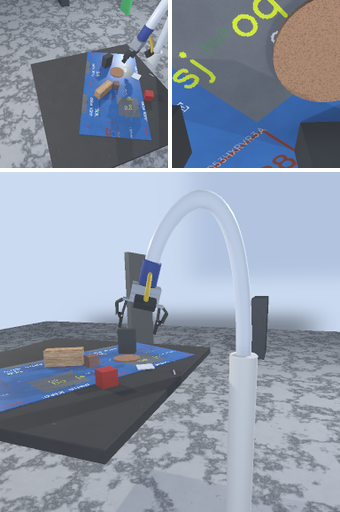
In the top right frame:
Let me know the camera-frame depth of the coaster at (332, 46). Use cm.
Roughly 21.5 centimeters from the viewpoint.
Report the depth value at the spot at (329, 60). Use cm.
Somewhere near 22.2 centimeters.
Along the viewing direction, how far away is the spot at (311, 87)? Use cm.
The spot at (311, 87) sits about 23.6 centimeters away.
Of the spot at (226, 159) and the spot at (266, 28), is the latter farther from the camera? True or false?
false
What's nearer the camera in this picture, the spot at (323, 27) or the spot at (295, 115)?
The spot at (323, 27), it seems.
